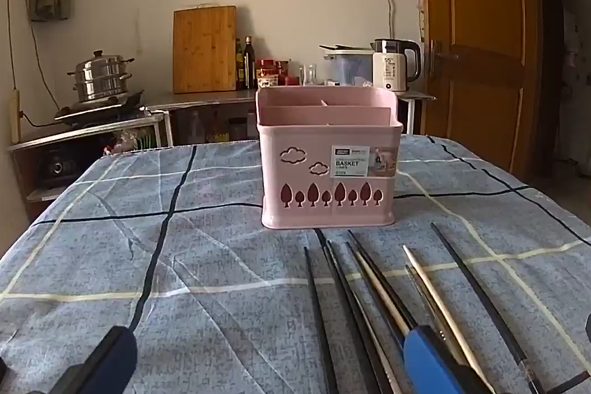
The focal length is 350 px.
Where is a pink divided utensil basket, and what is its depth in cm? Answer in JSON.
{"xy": [327, 141], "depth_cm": 32.5}
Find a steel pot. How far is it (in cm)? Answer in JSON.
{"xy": [103, 75], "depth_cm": 123.3}
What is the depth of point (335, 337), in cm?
22.8
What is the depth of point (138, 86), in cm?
156.5
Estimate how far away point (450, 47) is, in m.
1.263
